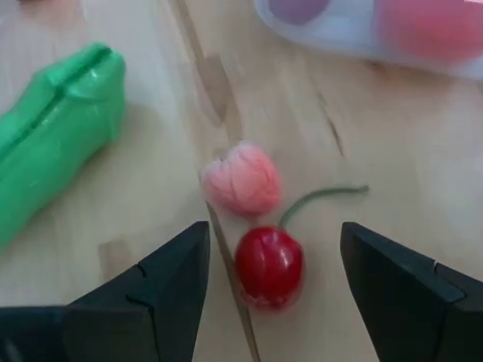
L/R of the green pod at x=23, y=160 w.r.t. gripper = left
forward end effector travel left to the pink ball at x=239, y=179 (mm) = 5
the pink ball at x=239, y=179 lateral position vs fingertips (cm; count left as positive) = +1.5
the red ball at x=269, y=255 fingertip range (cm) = 1.1
